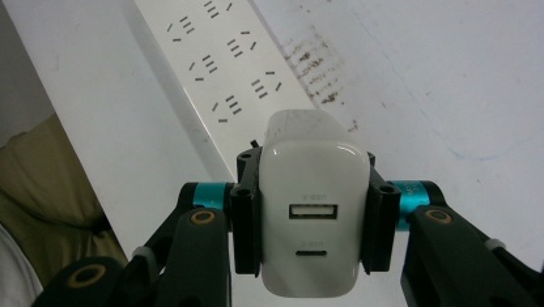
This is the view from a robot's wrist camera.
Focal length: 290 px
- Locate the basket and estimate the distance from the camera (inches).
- I can't see the basket here.
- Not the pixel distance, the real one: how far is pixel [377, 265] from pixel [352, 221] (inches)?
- 0.6 in.
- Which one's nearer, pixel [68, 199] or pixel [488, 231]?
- Pixel [488, 231].
